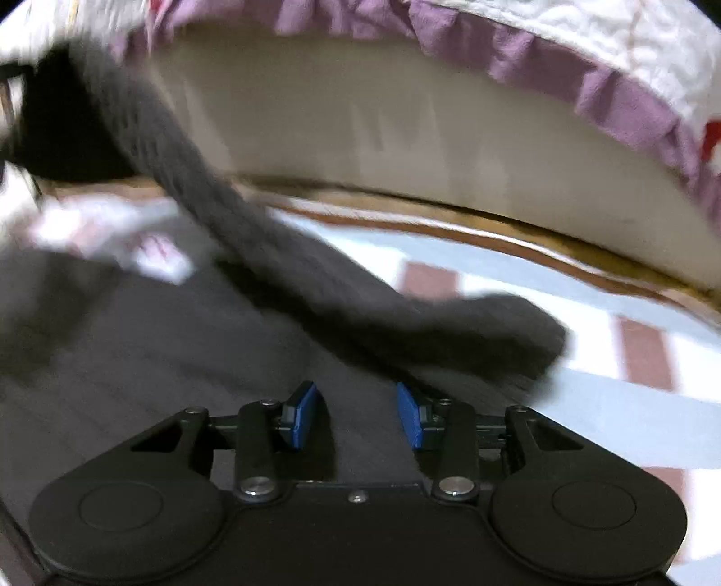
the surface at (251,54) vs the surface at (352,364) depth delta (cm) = 6.0
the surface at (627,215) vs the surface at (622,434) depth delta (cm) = 6.9
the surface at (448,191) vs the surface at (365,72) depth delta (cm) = 6.5
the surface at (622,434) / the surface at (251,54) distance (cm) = 43.2
